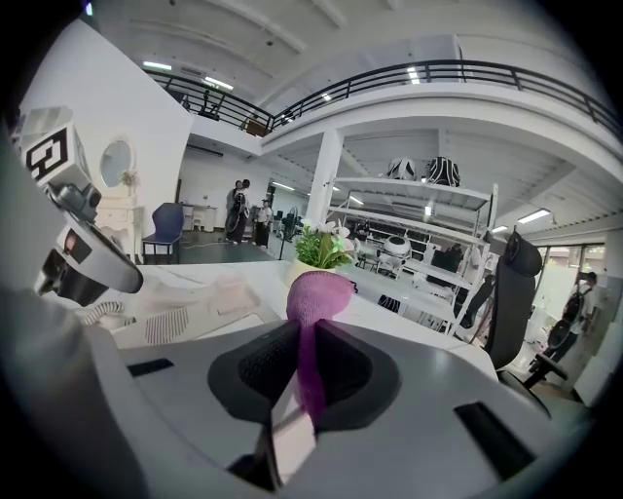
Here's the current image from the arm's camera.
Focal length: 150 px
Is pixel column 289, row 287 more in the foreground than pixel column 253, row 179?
Yes
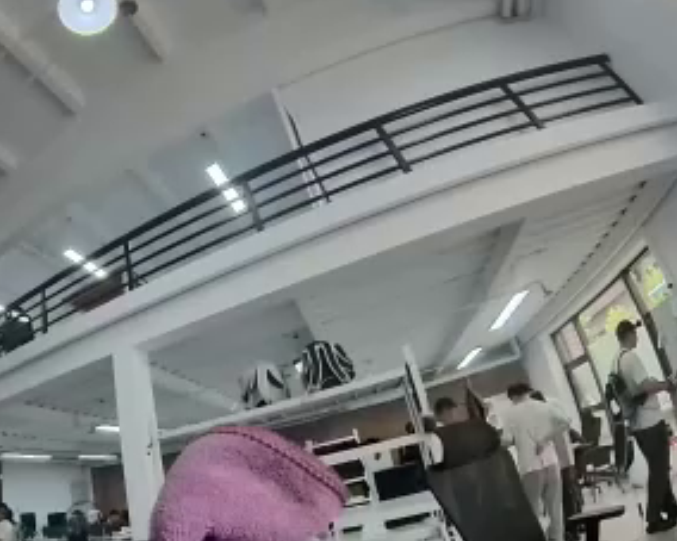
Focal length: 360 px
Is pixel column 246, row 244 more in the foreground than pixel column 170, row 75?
Yes
